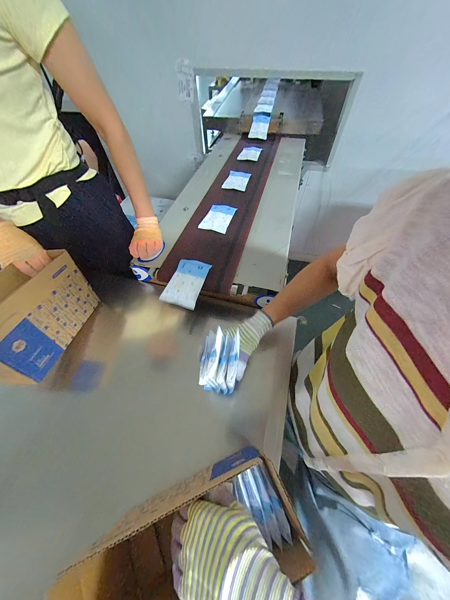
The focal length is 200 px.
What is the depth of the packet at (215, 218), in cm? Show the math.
Endpoints: (197, 228), (237, 209)
True size ≈ 13.9 cm
Size in pixels = √((237 - 197)² + (228 - 209)²) = 44 px
Distance = focal length · true size / size in pixels = 200 · 13.9 / 44 = 63.2 cm
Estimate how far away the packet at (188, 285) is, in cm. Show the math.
Endpoints: (195, 260), (176, 306)
True size ≈ 12.2 cm
Size in pixels = √((195 - 176)² + (306 - 260)²) = 50 px
Distance = focal length · true size / size in pixels = 200 · 12.2 / 50 = 48.8 cm
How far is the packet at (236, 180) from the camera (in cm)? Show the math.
Endpoints: (221, 188), (251, 174)
True size ≈ 12.5 cm
Size in pixels = √((251 - 221)² + (188 - 174)²) = 33 px
Distance = focal length · true size / size in pixels = 200 · 12.5 / 33 = 75.8 cm
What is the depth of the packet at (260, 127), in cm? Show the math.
Endpoints: (262, 113), (256, 139)
True size ≈ 12.9 cm
Size in pixels = √((262 - 256)² + (139 - 113)²) = 27 px
Distance = focal length · true size / size in pixels = 200 · 12.9 / 27 = 95.6 cm
